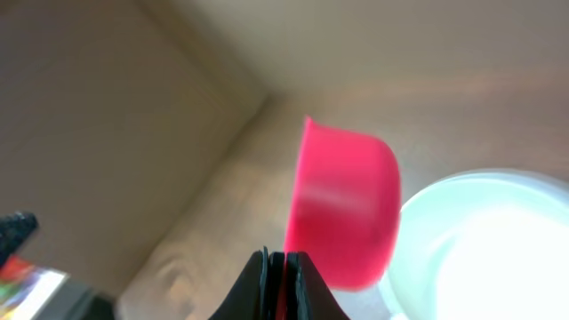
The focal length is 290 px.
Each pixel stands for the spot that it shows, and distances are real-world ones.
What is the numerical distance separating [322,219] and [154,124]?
78.4cm

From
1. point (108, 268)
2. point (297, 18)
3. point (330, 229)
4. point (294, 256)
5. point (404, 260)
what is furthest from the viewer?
point (108, 268)

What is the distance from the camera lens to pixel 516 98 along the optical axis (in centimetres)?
42.0

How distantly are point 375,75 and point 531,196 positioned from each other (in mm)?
429

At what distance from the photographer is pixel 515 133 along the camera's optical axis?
1.277 ft

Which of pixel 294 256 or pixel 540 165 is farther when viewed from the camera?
pixel 540 165

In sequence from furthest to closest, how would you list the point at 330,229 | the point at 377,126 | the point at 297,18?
1. the point at 297,18
2. the point at 377,126
3. the point at 330,229

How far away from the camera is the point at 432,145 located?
460 mm

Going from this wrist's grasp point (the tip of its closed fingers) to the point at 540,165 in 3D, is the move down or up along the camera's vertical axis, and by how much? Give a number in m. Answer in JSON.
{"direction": "up", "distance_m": 0.027}

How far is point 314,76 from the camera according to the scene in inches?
29.81

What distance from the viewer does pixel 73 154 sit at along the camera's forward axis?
2.296ft

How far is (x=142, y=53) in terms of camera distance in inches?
29.87

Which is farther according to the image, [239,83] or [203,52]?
[239,83]

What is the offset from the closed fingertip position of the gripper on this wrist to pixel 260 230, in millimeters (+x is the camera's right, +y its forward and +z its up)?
(-44, 503, -113)

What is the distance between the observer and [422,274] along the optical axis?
311 mm

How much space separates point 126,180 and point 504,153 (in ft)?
2.689

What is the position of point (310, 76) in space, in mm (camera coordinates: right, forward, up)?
(77, 765, 222)

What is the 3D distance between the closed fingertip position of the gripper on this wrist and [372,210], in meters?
0.042

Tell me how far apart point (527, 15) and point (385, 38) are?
20.6cm

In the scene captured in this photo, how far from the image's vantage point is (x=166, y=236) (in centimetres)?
84.1

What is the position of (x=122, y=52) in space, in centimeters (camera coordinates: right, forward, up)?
(-40.8, 73.3, 27.6)

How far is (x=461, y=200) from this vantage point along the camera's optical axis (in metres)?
0.300

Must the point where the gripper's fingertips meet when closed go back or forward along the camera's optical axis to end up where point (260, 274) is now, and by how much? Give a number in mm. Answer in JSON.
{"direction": "back", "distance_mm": 20}

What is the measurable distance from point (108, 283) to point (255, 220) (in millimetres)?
502

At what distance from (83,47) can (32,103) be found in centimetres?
17.2

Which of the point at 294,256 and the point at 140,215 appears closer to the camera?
the point at 294,256

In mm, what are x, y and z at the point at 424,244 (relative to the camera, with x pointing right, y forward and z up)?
(161, 322, -95)
